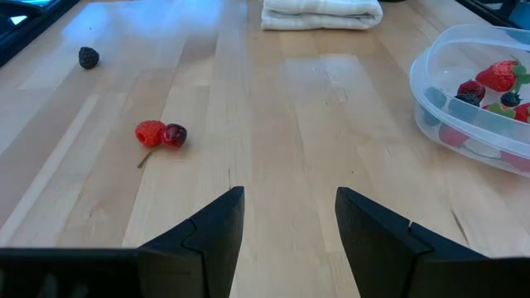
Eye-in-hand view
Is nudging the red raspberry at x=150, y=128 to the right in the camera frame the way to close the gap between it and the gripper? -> yes
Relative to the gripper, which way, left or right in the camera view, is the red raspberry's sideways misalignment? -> left
